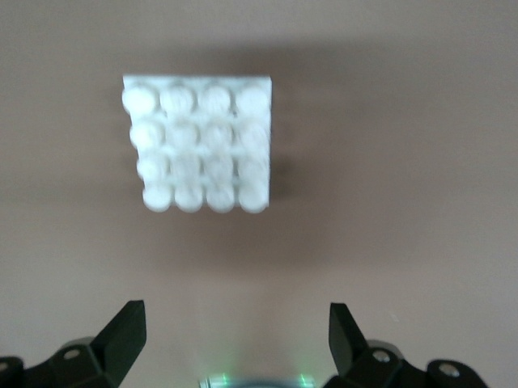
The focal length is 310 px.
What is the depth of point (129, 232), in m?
0.360
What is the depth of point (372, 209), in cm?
33.9
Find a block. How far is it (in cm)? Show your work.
Position in the image: (200, 131)
Edge pixels: (131, 143), (270, 144)
Span in the image = √((270 - 131)² + (144 - 143)²) = 139 px
Real span ≈ 12.5 cm
Distance from the camera = focal length · real span / span in the image = 310 · 12.5 / 139 = 27.9 cm
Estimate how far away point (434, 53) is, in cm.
25.8
